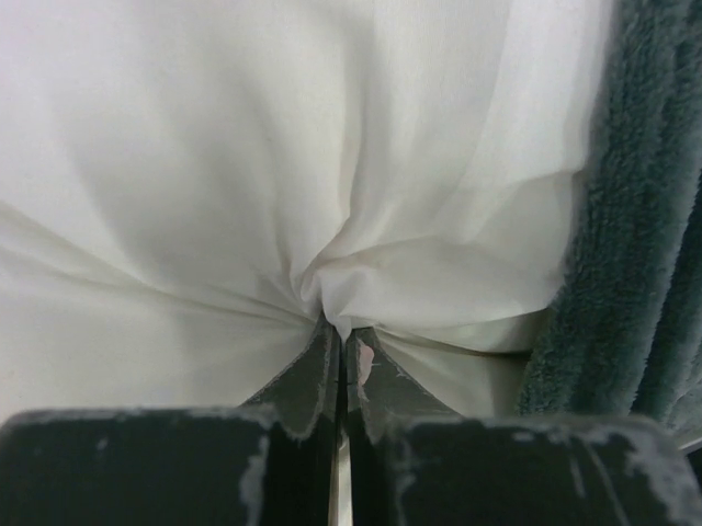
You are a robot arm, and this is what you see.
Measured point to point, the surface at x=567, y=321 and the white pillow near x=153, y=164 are 0.129 meters apart.
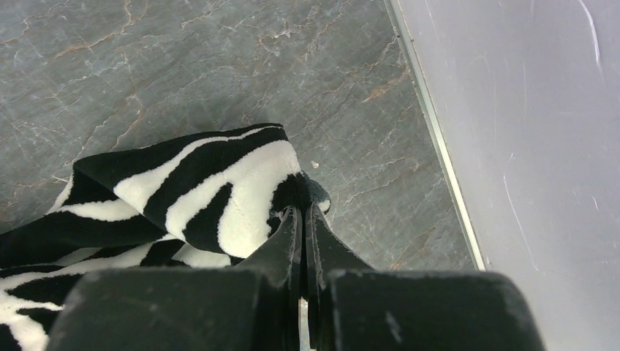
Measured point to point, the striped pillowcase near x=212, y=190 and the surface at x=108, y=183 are 0.123 meters apart.
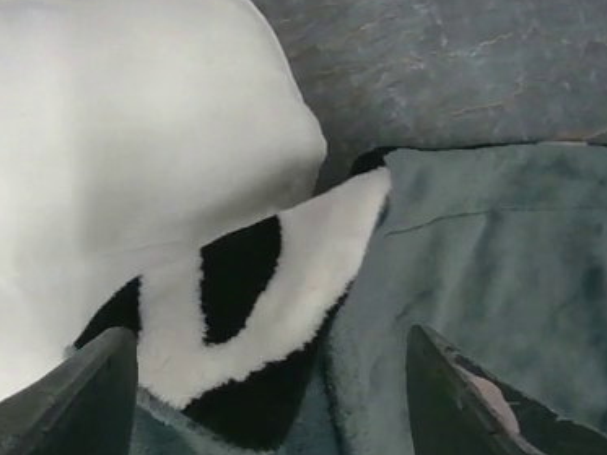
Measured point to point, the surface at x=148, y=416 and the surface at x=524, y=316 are 0.259 meters apart.
